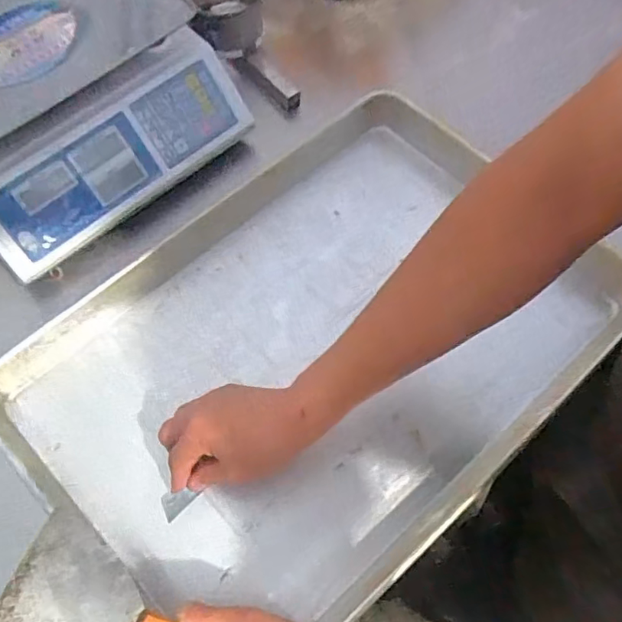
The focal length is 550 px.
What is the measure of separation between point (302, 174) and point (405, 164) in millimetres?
127

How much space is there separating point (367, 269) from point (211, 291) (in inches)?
7.02

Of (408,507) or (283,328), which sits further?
(283,328)

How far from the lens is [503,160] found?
16.19 inches

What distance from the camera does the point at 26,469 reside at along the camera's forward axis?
0.470 meters

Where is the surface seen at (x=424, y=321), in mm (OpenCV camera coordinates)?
(86, 12, 435)

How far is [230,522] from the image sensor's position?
1.626 ft

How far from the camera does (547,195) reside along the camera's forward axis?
15.65 inches

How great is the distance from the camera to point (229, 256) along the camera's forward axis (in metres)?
0.645

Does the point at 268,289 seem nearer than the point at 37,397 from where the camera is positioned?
No

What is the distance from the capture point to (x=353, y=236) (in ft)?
2.200

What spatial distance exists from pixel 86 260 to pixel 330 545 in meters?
0.411

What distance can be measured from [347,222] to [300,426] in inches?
12.07

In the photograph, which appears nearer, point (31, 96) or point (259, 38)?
point (31, 96)

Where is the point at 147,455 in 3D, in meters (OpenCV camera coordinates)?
(-0.165, 0.147, 0.524)

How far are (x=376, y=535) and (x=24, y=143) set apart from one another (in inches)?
20.82

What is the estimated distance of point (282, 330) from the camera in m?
0.597

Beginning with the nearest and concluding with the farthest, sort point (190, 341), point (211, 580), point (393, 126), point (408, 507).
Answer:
point (211, 580) → point (408, 507) → point (190, 341) → point (393, 126)

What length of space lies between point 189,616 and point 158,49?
58.1cm

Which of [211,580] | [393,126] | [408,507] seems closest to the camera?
[211,580]

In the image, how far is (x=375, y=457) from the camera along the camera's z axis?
0.539m

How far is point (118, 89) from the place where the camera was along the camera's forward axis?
2.036 feet

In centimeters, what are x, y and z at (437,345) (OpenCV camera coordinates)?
(9.8, 3.1, 44.2)
